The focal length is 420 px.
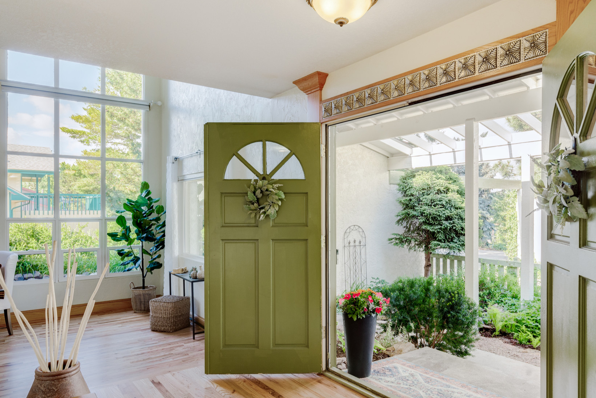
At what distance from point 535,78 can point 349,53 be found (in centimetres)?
173

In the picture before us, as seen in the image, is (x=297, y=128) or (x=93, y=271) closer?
(x=297, y=128)

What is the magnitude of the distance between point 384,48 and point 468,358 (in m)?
3.21

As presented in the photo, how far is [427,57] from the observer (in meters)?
2.54

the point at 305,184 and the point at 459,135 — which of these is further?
the point at 459,135

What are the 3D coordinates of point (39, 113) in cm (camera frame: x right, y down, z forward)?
(-347, -114, 587)

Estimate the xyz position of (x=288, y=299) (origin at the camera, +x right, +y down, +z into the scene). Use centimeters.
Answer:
(-7, 79, 324)

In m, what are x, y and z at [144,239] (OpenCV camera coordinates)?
(-2.19, 0.59, 6.11)

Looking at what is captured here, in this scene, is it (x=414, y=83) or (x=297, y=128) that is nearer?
(x=414, y=83)

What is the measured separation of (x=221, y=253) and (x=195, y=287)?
237cm

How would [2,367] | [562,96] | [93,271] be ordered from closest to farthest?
[562,96], [2,367], [93,271]

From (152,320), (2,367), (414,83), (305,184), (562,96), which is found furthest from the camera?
(152,320)

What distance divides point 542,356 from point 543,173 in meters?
0.84

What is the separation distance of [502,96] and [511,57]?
6.11 ft

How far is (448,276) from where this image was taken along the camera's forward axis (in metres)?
5.00

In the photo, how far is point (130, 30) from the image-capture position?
264 cm

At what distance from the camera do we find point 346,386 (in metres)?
2.97

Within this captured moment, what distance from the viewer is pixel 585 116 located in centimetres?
139

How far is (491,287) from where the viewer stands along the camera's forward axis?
5.59 meters

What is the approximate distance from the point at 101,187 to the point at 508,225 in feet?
20.0

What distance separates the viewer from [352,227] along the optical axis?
661cm

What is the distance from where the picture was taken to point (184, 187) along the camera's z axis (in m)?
5.96

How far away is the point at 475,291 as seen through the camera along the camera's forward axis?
422 cm
